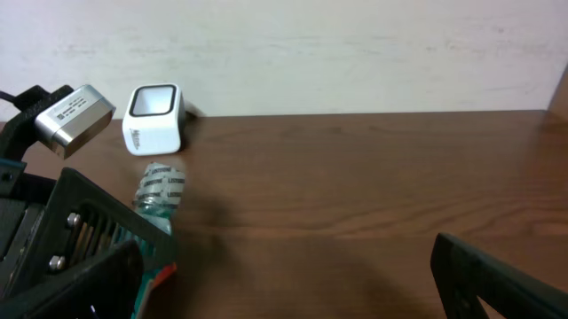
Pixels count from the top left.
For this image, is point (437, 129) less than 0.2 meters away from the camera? no
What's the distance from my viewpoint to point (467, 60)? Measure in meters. 0.530
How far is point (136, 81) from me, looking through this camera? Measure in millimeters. 571
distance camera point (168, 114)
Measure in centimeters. 45.9
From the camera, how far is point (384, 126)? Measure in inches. 21.3
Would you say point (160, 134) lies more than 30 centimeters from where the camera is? yes
